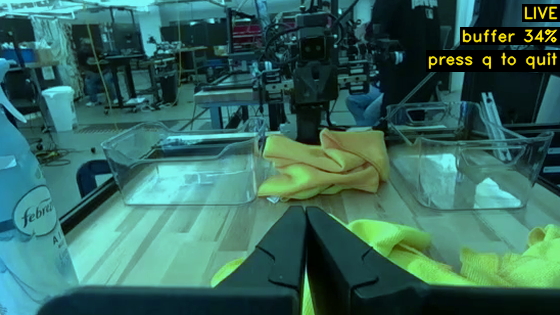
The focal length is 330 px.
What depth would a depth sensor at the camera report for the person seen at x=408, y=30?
1626 millimetres
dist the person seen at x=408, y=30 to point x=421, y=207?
1394 millimetres
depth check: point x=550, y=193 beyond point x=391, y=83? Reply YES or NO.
NO
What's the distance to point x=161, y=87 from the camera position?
4562 millimetres
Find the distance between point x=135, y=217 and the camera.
513 millimetres
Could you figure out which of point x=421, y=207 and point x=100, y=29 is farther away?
point x=100, y=29
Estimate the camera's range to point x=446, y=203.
479 millimetres
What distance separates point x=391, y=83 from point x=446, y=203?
1363 millimetres
